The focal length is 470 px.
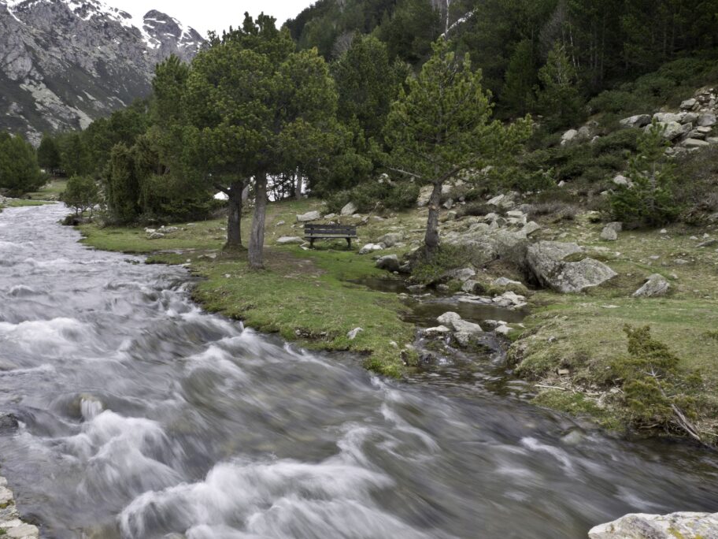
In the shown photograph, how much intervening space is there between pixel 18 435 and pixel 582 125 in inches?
1836

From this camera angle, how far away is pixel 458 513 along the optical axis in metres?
7.01

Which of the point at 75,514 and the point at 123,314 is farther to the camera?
the point at 123,314

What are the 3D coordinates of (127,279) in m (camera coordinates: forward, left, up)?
(20.64, 10.41, -0.44)

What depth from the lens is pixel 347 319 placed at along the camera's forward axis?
1461 cm

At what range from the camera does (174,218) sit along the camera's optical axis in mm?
45639

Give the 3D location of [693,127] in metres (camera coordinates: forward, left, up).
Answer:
(33.41, -23.46, 9.99)

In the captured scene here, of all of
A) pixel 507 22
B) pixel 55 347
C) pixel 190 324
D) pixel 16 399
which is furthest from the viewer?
pixel 507 22

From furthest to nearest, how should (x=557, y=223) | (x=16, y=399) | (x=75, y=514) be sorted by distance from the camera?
(x=557, y=223) > (x=16, y=399) > (x=75, y=514)

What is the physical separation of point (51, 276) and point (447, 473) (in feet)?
65.4

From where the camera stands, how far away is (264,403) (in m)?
10.2

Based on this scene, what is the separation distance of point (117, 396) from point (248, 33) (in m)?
20.4

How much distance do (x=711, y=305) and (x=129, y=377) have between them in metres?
16.7

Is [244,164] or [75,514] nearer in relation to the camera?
[75,514]

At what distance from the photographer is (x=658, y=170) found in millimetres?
25053

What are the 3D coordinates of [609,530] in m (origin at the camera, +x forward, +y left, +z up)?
(5.62, -2.97, -3.10)

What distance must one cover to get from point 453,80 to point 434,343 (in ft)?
46.9

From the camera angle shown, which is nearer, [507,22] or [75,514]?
[75,514]

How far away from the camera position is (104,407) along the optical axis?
9.22 metres

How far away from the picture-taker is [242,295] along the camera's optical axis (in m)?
17.4

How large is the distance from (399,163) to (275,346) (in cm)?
1376

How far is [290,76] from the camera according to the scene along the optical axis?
21.3 m

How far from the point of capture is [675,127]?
107ft
